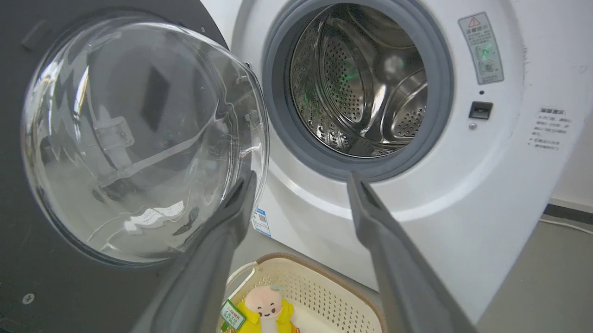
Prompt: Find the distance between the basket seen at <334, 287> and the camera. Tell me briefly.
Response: Around 45.9 centimeters.

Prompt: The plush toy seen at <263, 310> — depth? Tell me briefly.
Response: 42.7 centimeters or so.

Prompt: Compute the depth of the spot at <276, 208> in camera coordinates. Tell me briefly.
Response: Roughly 62.1 centimeters.

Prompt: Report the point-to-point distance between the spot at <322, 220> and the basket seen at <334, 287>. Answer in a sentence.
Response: It comes to 14.1 centimeters.

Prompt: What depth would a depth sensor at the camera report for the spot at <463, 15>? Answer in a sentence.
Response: The spot at <463, 15> sits about 24.7 centimeters away.

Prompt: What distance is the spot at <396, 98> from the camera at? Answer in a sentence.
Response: It's roughly 67.8 centimeters from the lens.

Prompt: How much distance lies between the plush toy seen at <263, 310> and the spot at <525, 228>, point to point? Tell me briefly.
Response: About 43.7 centimeters apart.

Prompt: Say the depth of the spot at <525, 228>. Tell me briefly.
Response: 29.0 centimeters.

